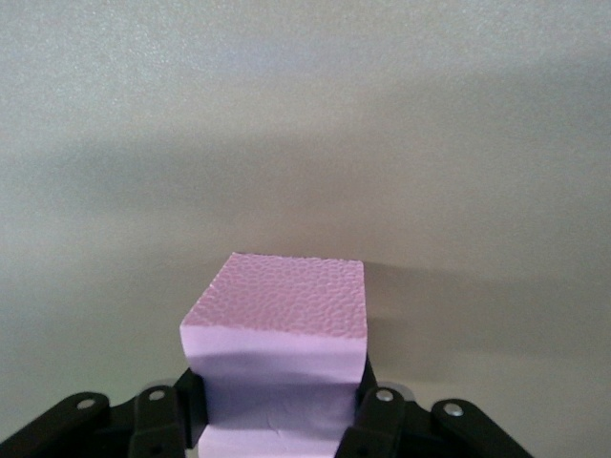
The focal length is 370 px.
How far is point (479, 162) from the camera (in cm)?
14.0
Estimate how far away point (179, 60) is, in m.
0.140
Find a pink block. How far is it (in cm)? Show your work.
Location: (274, 333)
Edges: (186, 355), (365, 355)
Size in pixels = 365 - 186 = 179 px
True size ≈ 5.7 cm
Depth = focal length * true size / size in pixels = 370 * 5.7 / 179 = 11.8 cm
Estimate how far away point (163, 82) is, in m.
0.144
